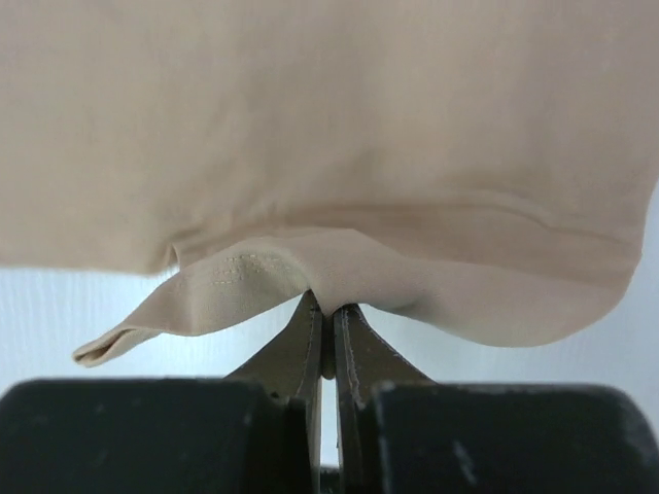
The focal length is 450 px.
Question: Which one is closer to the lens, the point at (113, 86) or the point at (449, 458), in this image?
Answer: point at (449, 458)

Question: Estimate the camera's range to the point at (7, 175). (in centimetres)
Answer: 23.6

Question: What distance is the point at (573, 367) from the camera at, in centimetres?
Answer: 23.7

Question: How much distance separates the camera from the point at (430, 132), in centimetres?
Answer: 22.0

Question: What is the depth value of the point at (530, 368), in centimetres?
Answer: 24.0

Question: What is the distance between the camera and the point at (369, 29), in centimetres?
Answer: 21.4

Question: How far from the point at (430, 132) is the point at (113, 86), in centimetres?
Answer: 16.1

